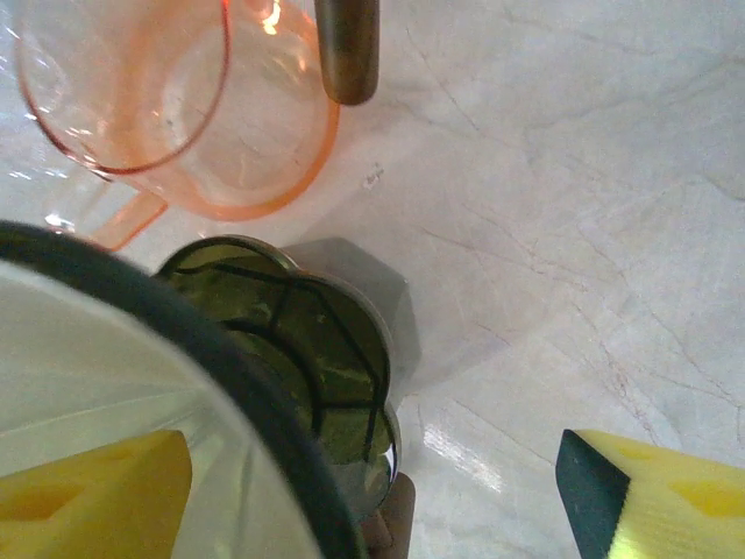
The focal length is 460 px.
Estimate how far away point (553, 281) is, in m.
0.21
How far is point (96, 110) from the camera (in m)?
0.24
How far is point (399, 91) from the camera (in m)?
0.21
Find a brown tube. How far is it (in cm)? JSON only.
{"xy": [347, 22], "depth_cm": 14.4}
